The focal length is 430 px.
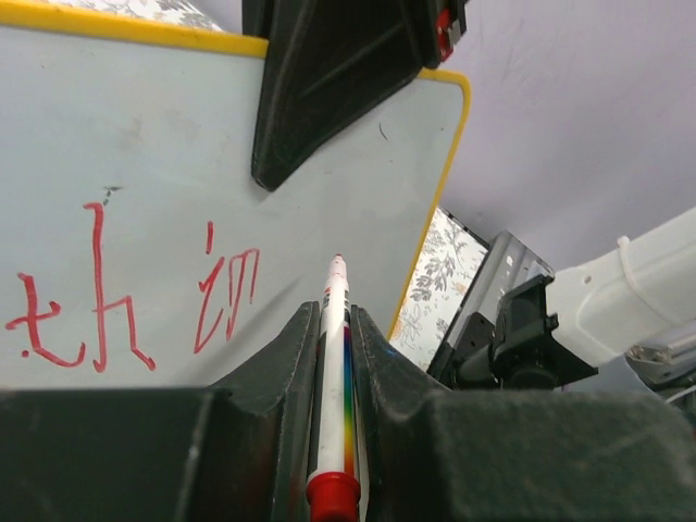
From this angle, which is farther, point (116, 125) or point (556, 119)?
point (556, 119)

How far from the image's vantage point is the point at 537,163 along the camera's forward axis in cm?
57.2

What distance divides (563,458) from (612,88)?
0.584 metres

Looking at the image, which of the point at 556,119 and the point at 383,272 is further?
the point at 556,119

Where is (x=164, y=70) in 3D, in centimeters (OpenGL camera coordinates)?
(-5.5, 6.2, -13.4)

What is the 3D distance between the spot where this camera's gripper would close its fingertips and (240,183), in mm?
70

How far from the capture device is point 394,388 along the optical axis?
0.077m

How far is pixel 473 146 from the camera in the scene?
23.56 inches

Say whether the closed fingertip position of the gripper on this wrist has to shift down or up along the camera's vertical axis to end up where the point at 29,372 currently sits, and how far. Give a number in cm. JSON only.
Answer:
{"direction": "down", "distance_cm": 2.1}

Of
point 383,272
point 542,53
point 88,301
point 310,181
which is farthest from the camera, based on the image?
point 542,53

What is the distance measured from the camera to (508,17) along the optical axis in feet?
1.626

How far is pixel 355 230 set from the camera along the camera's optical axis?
0.247 metres

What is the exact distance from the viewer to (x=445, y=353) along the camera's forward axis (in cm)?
46.0

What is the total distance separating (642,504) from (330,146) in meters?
0.187

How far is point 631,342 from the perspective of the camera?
30.3cm

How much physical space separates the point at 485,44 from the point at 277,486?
1.909 feet

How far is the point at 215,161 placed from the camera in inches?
6.42

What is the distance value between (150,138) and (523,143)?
53.7 centimetres

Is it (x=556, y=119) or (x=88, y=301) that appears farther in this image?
(x=556, y=119)

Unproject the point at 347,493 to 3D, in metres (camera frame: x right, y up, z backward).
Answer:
(0.001, -0.041, -0.076)

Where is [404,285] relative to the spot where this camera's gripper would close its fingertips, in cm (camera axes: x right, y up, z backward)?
(5.0, 0.2, -17.5)

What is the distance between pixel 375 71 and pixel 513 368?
0.276 metres

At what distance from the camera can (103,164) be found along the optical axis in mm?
136

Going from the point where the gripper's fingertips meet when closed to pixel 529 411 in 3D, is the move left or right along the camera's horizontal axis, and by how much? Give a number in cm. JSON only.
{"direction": "right", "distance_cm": 1.6}

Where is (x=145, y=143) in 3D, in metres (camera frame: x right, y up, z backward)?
(-0.065, 0.041, -0.142)

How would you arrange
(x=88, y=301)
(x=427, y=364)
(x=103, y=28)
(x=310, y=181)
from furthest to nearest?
(x=427, y=364) → (x=310, y=181) → (x=88, y=301) → (x=103, y=28)

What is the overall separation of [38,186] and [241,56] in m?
0.078
